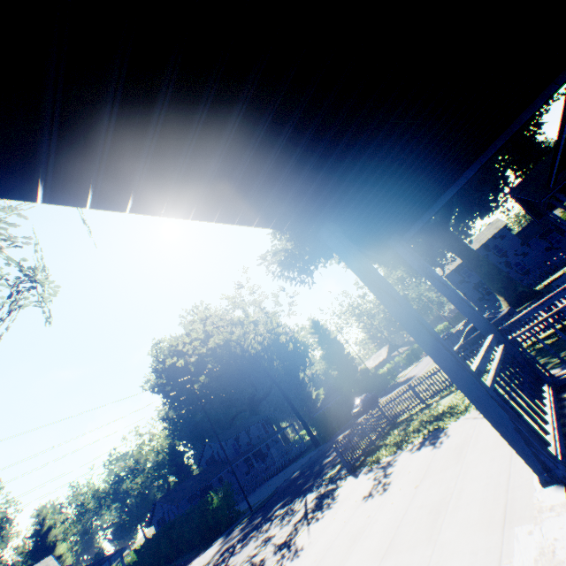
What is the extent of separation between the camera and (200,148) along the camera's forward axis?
6.63 feet

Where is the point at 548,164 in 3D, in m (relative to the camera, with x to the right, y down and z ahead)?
(15.32, -6.86, 16.31)

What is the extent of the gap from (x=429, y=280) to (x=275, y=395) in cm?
7112

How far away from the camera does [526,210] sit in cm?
2044

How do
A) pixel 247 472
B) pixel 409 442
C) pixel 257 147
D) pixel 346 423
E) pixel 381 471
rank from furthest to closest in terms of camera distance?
pixel 247 472, pixel 346 423, pixel 409 442, pixel 381 471, pixel 257 147

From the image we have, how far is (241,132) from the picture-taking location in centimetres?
211

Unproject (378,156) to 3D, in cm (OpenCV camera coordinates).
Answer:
(113, -150, 334)

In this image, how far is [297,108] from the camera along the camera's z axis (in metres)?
2.22

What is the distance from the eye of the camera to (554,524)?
2.12 m

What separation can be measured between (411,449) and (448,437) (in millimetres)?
1831

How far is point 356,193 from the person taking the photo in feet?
12.1

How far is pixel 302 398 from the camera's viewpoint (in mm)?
76125

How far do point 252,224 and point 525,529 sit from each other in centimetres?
365

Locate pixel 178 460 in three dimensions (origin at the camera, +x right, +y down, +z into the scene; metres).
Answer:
(-23.09, 39.06, 62.34)

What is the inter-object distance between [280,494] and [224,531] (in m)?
6.34

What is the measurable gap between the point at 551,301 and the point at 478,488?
3.79 metres

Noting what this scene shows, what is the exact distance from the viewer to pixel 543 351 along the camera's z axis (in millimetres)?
10031

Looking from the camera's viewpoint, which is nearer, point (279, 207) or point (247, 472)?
point (279, 207)

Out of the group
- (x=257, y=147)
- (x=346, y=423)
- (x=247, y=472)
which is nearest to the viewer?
(x=257, y=147)

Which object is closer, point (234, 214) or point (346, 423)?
point (234, 214)

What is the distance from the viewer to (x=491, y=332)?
477cm

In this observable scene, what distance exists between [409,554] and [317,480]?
43.1ft

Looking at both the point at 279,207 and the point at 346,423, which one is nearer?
the point at 279,207
